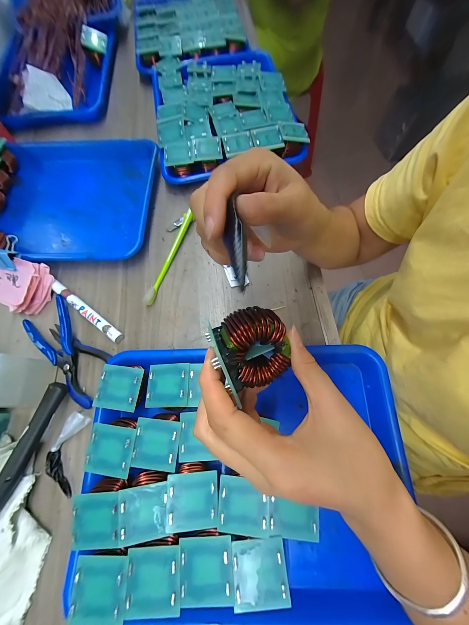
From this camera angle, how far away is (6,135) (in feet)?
1.538

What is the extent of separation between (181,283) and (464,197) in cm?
31.6

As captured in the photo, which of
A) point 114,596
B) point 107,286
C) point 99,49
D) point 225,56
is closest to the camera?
point 114,596

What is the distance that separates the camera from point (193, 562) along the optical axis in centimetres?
20.4

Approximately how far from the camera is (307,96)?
1.061 metres

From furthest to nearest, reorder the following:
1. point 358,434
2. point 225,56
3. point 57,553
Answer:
1. point 225,56
2. point 57,553
3. point 358,434

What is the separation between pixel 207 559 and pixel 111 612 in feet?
0.272

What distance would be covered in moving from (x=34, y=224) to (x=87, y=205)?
0.094 m

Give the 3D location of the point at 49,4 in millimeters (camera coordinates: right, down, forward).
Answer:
(-450, -749, 572)

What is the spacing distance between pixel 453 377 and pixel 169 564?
287 mm

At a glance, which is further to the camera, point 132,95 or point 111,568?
point 132,95

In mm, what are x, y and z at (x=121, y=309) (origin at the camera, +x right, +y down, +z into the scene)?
(-162, -5, 339)

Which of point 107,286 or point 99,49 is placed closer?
point 107,286

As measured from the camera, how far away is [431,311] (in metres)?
0.214

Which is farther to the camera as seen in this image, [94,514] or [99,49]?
[99,49]

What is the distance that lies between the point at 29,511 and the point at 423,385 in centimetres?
42.7

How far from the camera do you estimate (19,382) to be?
264 mm

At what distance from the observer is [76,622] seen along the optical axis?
19.1cm

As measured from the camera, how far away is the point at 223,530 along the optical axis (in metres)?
0.212

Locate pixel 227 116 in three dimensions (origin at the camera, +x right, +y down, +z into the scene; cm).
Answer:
(-1.3, -34.1, 40.8)

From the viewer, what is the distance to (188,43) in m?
0.546

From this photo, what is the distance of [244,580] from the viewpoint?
197mm

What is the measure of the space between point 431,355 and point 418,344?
0.79 inches
